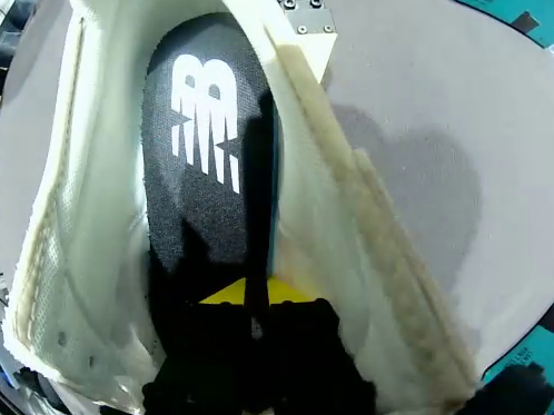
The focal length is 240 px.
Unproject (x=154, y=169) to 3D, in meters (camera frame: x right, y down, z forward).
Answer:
(-0.055, -0.017, 0.095)

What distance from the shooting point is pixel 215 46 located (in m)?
0.085

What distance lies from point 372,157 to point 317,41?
0.074 m

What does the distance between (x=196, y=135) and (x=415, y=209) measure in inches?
5.12

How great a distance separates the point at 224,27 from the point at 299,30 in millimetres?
37

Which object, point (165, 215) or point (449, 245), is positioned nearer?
point (165, 215)

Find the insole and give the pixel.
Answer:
(201,138)

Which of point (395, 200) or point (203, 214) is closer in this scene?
point (203, 214)

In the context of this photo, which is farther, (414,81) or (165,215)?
(414,81)

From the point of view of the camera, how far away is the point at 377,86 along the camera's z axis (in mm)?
125

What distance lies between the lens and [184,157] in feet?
0.316

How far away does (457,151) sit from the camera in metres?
0.125

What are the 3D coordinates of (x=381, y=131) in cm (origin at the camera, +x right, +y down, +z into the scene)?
(6.3, -4.4, 12.7)

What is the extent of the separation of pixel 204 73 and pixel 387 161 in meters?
0.110

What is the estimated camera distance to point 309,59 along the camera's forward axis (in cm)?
8.1

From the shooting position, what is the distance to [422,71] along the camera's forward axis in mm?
123

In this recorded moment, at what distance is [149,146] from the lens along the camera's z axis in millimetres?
93

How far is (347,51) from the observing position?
0.124 m
